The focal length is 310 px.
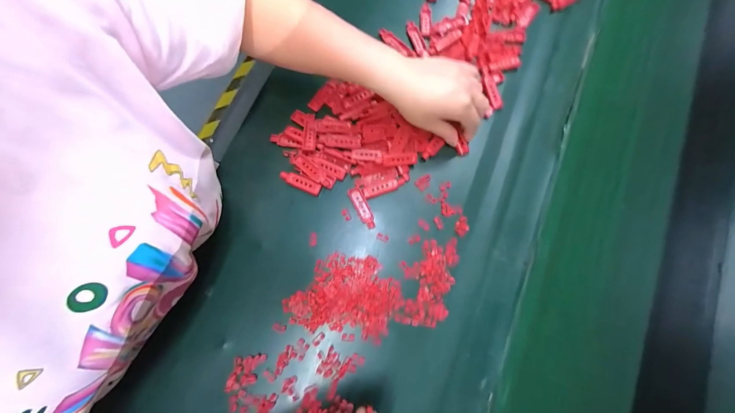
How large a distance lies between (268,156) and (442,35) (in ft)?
0.974

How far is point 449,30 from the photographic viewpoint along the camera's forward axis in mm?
445

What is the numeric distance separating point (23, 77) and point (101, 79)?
4.3cm

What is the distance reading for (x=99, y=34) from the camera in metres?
0.198

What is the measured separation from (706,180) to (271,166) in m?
1.105

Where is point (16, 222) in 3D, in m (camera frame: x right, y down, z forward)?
(-0.183, 0.009, 0.163)

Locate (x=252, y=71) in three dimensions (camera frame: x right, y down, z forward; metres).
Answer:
(-0.466, -0.551, 1.280)

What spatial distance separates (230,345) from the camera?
357mm

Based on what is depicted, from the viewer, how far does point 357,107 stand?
0.414 metres

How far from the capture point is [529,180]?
16.43 inches

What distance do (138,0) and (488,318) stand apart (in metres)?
0.439

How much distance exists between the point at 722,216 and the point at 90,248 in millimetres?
1200

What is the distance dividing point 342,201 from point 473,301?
204 mm

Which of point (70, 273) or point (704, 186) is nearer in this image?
point (70, 273)

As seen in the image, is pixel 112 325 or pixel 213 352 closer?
pixel 112 325

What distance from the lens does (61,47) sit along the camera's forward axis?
0.180 metres

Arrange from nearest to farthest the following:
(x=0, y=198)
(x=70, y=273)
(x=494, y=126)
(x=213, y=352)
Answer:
(x=0, y=198) < (x=70, y=273) < (x=213, y=352) < (x=494, y=126)

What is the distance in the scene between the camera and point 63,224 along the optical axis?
0.181 m

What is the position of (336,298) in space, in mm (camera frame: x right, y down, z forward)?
(-36, 106, 362)

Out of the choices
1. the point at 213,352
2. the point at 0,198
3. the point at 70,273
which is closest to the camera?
the point at 0,198

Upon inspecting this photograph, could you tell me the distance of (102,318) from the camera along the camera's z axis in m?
0.212

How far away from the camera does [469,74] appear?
1.178ft

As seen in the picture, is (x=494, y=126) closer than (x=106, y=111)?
No
